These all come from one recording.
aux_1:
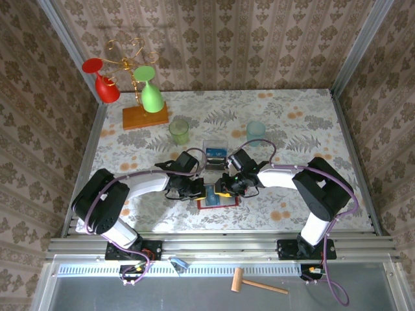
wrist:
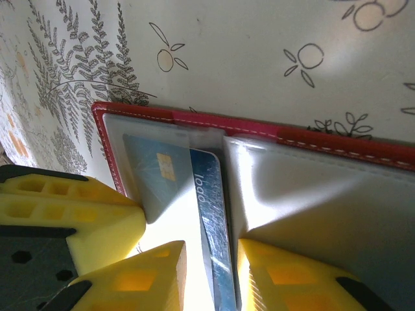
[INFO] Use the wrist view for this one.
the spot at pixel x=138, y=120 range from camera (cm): 10.5
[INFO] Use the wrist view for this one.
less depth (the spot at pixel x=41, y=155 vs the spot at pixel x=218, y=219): spot at pixel x=218, y=219
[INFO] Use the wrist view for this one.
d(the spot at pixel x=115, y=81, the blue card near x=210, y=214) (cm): 7.6
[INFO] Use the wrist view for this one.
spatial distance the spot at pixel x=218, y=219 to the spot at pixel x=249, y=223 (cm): 1.2
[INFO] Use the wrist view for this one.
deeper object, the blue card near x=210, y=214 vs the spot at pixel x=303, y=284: blue card near x=210, y=214
